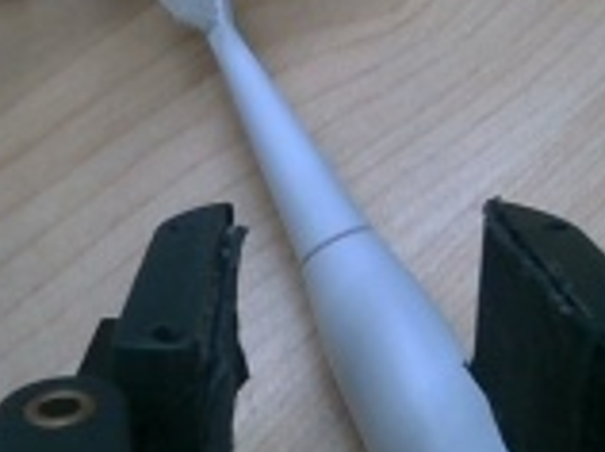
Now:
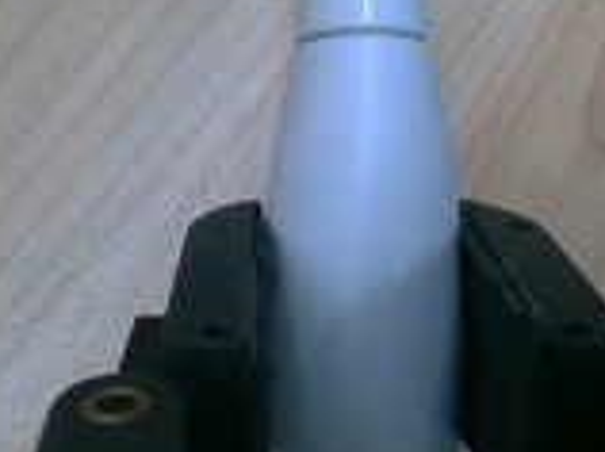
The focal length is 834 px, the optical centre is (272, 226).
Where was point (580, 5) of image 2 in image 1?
hidden
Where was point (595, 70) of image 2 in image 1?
hidden
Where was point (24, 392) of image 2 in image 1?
out of view
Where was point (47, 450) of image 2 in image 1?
on the gripper
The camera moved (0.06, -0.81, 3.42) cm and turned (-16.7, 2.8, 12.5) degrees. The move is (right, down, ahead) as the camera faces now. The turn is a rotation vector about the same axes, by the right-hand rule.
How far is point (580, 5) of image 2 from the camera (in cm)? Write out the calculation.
Same point in image 1: hidden, so can't triangulate
Estimated depth ≈ 13.5 cm
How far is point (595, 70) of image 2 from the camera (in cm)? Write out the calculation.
Same point in image 1: hidden, so can't triangulate
Estimated depth ≈ 13.4 cm
